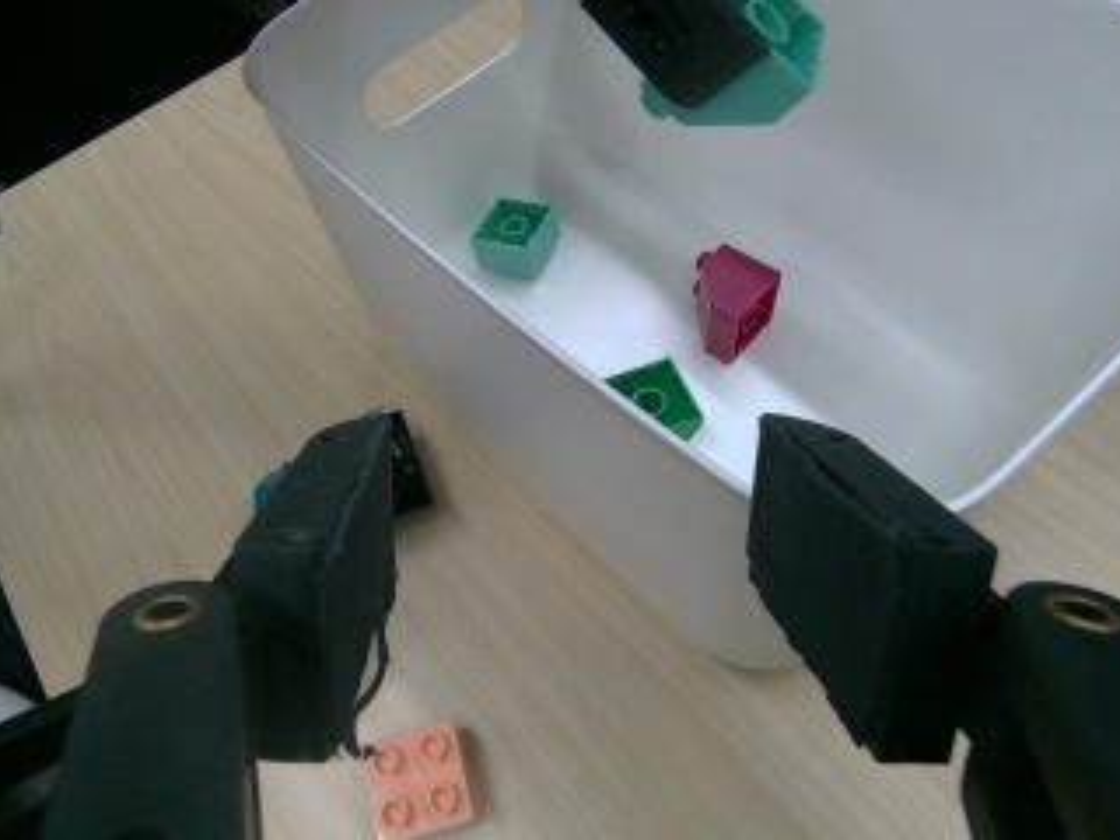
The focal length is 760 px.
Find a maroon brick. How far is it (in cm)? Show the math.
Position in the image: (736, 306)
Opposite edges: (704, 349), (751, 255)
Apparent span = √((751 − 704)² + (349 − 255)²) = 105 px
Actual span ≈ 4.3 cm
Depth = focal length × actual span ÷ apparent span = 760 × 4.3 ÷ 105 = 31.1 cm
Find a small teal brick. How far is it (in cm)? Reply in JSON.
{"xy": [519, 236], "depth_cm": 36.4}
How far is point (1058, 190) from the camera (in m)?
0.239
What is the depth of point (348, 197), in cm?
21.7
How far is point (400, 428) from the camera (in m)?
0.322
